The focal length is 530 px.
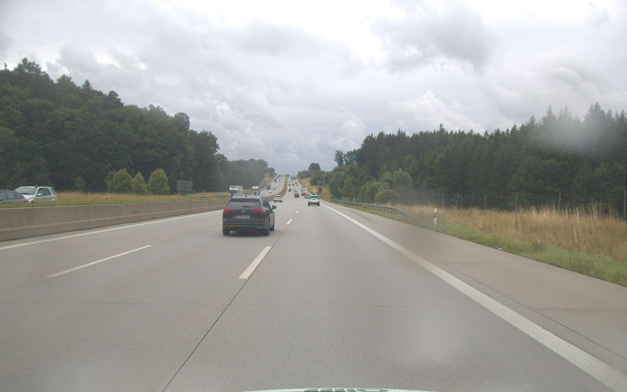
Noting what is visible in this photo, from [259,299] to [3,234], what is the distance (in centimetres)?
1247

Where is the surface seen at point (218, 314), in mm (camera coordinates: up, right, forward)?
(-1494, -1294, 6818)

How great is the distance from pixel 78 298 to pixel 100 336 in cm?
230

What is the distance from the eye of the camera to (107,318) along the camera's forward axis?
652cm

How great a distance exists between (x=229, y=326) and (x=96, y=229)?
62.0 ft

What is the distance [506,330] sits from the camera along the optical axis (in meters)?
6.17

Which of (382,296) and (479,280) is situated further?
(479,280)

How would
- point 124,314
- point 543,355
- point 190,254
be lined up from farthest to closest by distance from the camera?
point 190,254 → point 124,314 → point 543,355

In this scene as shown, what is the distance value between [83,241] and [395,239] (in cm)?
1024

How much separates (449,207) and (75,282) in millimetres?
35432

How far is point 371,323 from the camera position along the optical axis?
644 cm

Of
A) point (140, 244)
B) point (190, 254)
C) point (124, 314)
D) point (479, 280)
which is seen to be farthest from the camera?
point (140, 244)

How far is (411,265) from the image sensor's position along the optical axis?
11774 mm

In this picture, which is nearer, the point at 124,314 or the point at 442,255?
the point at 124,314

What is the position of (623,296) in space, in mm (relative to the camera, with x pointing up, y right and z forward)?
(-1557, 4790, 8292)

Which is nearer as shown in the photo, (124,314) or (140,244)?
(124,314)

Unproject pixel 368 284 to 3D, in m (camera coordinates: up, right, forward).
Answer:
(-1.52, 0.87, 9.18)

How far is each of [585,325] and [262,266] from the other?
682 cm

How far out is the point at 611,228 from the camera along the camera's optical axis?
18.6 metres

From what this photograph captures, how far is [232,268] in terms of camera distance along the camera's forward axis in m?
11.0

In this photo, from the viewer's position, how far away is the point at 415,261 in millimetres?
12532

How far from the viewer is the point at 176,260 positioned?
1229 centimetres

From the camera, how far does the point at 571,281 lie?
9666mm
